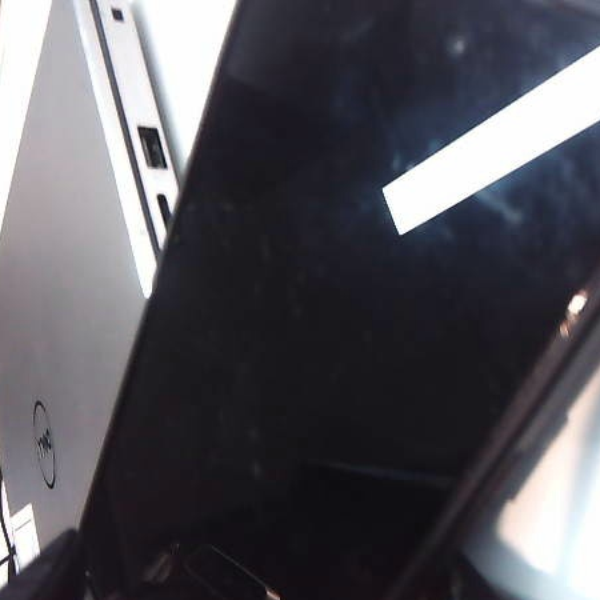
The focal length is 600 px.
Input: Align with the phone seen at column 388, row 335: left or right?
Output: right
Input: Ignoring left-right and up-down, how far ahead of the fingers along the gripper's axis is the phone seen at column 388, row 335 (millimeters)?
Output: approximately 11mm
